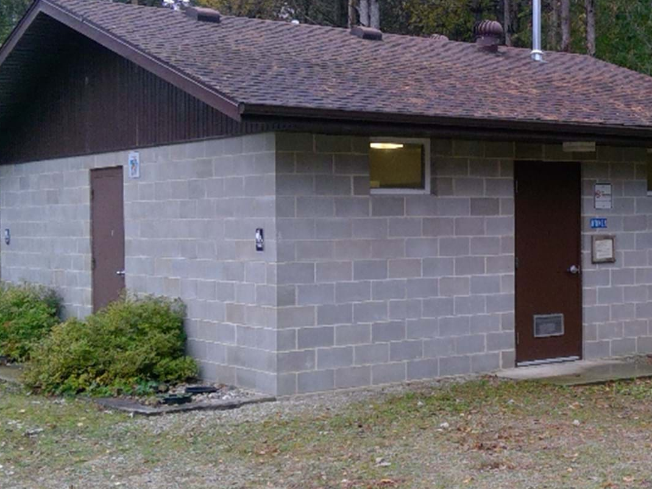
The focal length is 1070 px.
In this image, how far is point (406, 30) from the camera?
98.8 feet

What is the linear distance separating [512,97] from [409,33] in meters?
18.4

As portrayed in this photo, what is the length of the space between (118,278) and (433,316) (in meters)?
3.93

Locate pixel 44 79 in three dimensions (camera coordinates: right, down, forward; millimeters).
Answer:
(-3626, -2142, 14160)

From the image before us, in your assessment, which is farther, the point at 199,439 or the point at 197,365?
the point at 197,365

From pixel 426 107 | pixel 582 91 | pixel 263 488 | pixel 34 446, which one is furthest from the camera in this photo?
pixel 582 91

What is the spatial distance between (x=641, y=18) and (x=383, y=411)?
2063 centimetres

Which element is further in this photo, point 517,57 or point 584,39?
point 584,39

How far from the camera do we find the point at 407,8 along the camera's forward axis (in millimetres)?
29672

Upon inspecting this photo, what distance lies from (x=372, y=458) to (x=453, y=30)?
23.5 meters

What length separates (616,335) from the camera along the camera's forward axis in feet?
39.5

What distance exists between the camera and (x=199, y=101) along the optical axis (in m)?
10.7

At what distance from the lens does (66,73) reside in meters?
13.6

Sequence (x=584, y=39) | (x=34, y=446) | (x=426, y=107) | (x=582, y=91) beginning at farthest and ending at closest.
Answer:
(x=584, y=39)
(x=582, y=91)
(x=426, y=107)
(x=34, y=446)

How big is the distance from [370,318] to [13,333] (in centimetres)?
497

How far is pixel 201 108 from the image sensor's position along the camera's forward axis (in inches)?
425

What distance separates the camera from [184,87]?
9756 millimetres

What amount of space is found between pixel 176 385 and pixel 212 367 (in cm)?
39

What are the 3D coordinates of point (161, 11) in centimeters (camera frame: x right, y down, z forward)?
(-204, -289, 1344)

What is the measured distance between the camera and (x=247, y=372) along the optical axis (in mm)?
10199

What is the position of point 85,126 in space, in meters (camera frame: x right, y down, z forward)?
(-2.89, -1.42, 13.18)

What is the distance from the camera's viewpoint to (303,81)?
33.8ft
